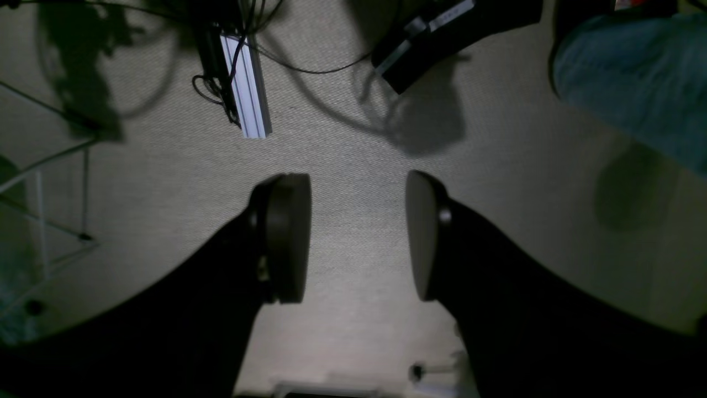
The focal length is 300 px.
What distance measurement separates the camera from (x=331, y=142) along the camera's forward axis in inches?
37.03

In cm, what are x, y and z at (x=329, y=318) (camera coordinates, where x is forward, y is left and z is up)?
(157.8, 13.2, -62.1)

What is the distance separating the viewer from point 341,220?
1144 mm

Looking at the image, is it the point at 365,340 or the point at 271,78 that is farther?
the point at 365,340

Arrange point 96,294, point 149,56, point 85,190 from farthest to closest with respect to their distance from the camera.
point 96,294, point 85,190, point 149,56

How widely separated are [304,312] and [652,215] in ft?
4.888

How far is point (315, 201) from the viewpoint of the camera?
109.2cm

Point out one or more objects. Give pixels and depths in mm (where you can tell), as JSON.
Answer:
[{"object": "aluminium rail", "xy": [245, 83], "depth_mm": 813}, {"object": "denim-clad leg", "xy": [634, 78]}]

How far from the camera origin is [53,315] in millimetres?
1717

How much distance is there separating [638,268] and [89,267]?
2423 millimetres

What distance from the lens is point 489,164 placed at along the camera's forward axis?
95.7cm

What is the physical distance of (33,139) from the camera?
982 millimetres

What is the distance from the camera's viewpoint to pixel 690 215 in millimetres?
1040

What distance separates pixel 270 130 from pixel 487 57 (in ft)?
2.080

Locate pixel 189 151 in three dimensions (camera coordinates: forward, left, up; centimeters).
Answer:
(98.7, 54.1, 15.8)

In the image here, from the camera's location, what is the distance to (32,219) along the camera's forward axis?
120.9 cm

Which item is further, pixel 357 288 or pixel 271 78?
pixel 357 288

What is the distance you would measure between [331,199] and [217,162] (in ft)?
1.323
